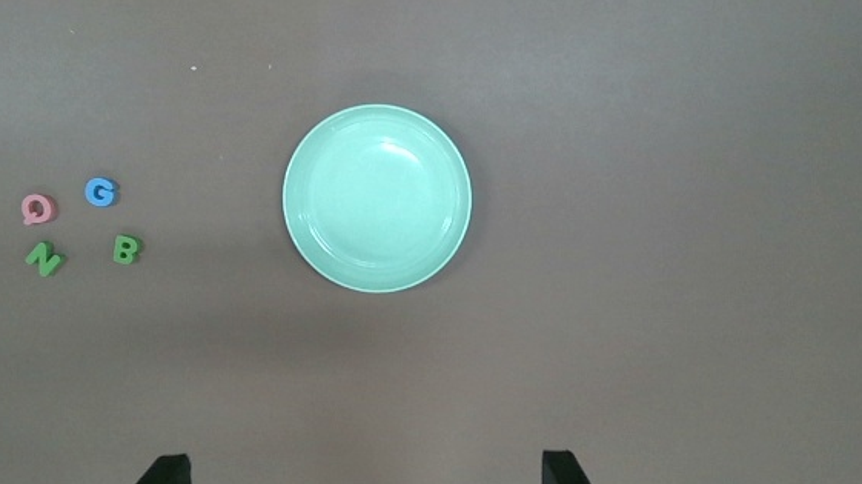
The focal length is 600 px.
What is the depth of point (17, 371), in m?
0.691
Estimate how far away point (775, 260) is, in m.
0.651
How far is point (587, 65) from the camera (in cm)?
62.0
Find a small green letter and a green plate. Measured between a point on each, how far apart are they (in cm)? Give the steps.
Small green letter: pixel (128, 248), depth ~ 66.4 cm
Green plate: pixel (377, 186), depth ~ 64.3 cm
Offset across the image ~ 28.8 cm
Depth offset = 66.4 - 64.3 = 2.1 cm
Straight-line distance = sqrt(offset across the image**2 + depth offset**2) = sqrt(28.8**2 + 2.1**2) = 28.9 cm
